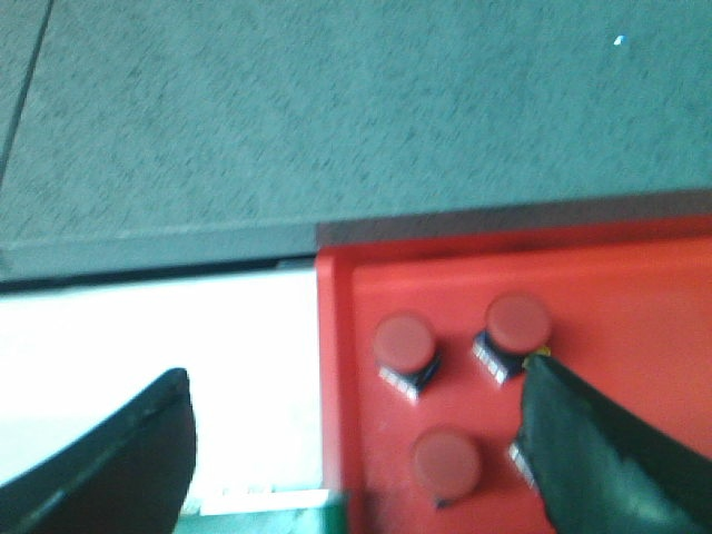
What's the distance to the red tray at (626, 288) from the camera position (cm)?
about 39.9 cm
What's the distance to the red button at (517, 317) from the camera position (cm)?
about 32.2 cm
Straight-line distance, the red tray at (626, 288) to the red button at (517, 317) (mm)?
about 128 mm
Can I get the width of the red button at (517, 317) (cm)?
about 3.6 cm
